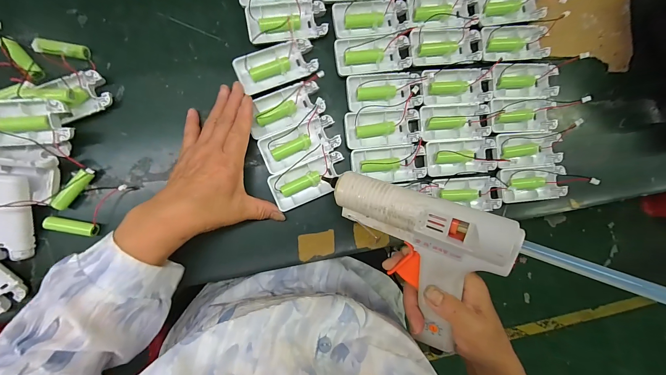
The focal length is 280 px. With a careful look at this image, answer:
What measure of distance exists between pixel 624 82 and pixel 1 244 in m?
0.783

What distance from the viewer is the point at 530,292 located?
46.32 inches

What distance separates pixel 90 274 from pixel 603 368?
169.9cm

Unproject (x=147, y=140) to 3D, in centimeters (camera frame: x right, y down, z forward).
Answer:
(-22.1, -5.6, 33.5)

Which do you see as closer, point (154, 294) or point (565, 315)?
point (154, 294)

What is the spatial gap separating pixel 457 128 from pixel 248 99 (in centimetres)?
26.3

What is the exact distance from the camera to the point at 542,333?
4.058ft

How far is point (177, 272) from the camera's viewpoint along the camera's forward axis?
0.308m

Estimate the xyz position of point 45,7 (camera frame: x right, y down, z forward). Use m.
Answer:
(-0.326, -0.204, 0.320)

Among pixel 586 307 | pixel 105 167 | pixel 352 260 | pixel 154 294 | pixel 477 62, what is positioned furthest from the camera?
pixel 586 307

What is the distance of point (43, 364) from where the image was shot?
0.737 feet

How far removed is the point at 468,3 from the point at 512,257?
1.062 feet

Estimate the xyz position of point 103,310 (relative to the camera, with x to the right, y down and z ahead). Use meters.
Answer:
(-0.204, 0.110, 0.251)

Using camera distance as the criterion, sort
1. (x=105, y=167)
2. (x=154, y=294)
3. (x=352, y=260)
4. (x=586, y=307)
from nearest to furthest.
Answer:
(x=154, y=294) < (x=105, y=167) < (x=352, y=260) < (x=586, y=307)

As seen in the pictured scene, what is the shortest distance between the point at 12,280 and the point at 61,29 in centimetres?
28.4

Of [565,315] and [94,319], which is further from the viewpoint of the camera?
[565,315]

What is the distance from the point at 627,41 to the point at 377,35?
35.1 centimetres

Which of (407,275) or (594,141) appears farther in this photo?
(594,141)

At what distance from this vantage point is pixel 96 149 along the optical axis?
327mm

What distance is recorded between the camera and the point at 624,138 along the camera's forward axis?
0.379 metres

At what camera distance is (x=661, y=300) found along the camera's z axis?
205 millimetres

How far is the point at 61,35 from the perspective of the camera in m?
0.325

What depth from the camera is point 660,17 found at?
0.360m
